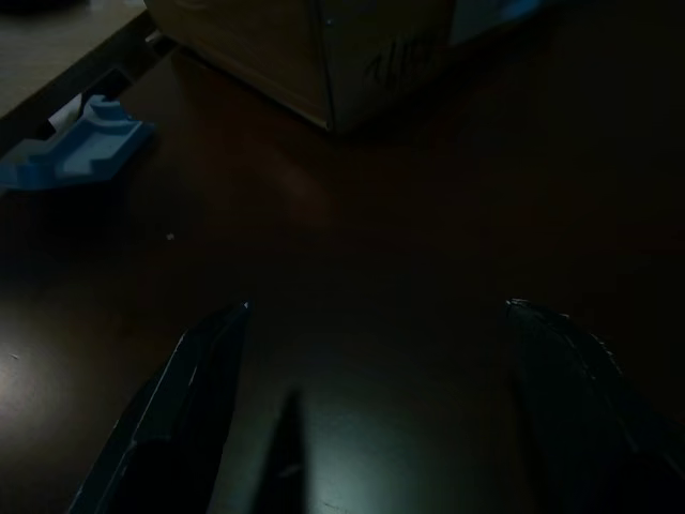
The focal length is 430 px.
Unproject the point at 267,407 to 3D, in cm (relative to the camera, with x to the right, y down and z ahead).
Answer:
(-2.2, 4.7, 13.1)

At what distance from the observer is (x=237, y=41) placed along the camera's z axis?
25.0 centimetres

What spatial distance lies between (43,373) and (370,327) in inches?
4.44

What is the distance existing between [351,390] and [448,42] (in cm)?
20.6

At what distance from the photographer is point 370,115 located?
231 mm

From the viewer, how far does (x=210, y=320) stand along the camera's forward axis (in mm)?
90

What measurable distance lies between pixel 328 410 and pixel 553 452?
0.211ft

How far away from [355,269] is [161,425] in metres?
0.102

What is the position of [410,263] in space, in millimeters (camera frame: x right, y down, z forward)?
(25, 4, 156)

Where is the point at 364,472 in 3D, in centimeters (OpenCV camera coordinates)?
(0.6, 5.9, 11.5)

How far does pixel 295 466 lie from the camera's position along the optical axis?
11.9cm

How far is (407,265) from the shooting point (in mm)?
155

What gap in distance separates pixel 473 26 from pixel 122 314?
0.785ft

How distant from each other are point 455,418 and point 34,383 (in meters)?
0.137

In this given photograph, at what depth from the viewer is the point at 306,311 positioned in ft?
0.490

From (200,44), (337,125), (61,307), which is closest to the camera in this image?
(61,307)

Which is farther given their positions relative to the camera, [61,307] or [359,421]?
[61,307]

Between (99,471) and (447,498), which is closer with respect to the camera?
(99,471)

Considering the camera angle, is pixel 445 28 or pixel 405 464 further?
pixel 445 28

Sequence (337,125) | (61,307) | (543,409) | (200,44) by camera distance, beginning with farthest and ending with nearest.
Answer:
(200,44)
(337,125)
(61,307)
(543,409)

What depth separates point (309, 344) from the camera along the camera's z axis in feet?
0.465

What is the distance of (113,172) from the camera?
0.233 m

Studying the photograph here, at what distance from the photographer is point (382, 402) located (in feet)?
0.414
